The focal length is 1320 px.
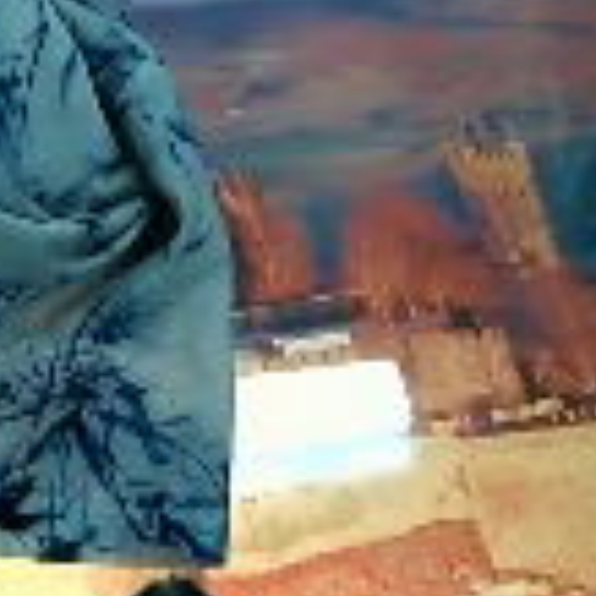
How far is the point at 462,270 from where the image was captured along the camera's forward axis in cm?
65.1

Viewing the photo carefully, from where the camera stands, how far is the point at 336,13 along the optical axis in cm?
70.5

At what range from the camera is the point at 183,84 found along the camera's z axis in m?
0.654

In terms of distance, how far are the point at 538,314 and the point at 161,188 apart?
0.638 ft

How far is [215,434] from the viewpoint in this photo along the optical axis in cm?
57.0

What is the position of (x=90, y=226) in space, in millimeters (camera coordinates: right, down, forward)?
(-90, -31, 571)

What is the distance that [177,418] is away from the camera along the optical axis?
567mm

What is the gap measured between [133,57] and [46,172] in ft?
0.218

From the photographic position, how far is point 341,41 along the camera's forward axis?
0.697 meters

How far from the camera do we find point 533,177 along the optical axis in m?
0.692

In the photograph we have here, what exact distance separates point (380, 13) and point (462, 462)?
0.250 metres

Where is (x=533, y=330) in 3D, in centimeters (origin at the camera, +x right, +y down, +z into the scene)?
(11.1, 1.6, 64.7)

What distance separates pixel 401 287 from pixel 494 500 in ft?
0.363

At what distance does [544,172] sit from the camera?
0.695 m

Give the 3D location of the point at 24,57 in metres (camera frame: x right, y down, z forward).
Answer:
(-0.113, -0.100, 0.546)

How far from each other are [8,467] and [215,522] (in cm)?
9.0

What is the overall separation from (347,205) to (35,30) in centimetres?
17.9

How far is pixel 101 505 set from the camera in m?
0.536
